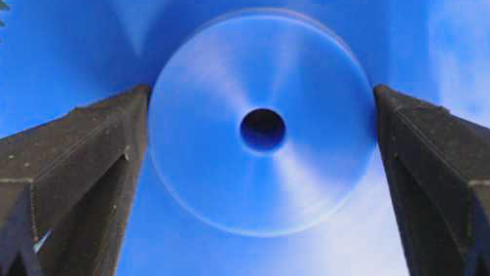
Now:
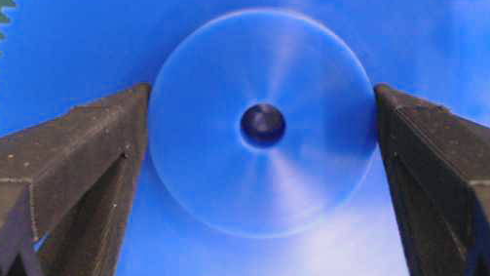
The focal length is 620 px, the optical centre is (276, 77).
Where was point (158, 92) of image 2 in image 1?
moved
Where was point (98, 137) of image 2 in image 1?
on the gripper
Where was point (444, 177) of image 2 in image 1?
on the gripper
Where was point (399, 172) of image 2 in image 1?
on the gripper
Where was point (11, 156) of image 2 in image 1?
on the gripper
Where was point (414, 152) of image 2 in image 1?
on the gripper
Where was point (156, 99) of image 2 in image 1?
moved
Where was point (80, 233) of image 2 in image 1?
on the gripper
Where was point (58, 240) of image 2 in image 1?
on the gripper
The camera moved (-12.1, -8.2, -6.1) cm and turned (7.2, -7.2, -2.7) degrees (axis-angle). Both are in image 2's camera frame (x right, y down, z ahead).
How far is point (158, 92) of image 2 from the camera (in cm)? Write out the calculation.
Same point in image 1: it moved, so can't triangulate
Estimated depth ≈ 16.6 cm
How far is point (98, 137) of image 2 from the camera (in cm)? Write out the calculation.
Same point in image 1: it moves with the camera, so can't triangulate
Estimated depth ≈ 12.7 cm
